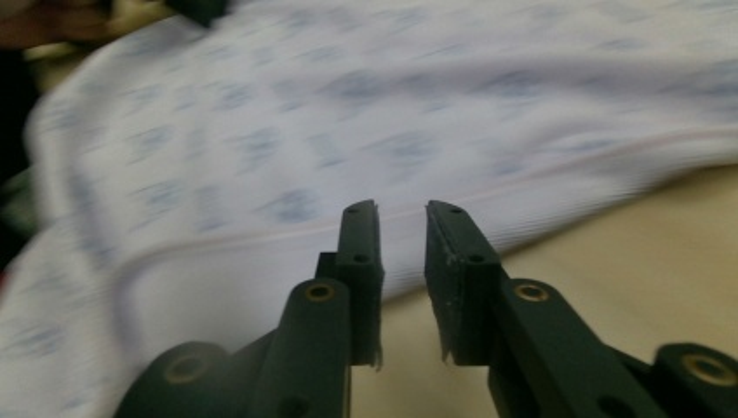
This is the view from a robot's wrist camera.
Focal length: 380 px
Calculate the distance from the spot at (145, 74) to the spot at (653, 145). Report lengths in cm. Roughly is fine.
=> 35
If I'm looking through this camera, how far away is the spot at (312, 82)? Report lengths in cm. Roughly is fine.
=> 25
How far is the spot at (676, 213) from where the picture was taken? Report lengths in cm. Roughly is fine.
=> 15
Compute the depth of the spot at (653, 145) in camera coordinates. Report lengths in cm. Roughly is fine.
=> 16
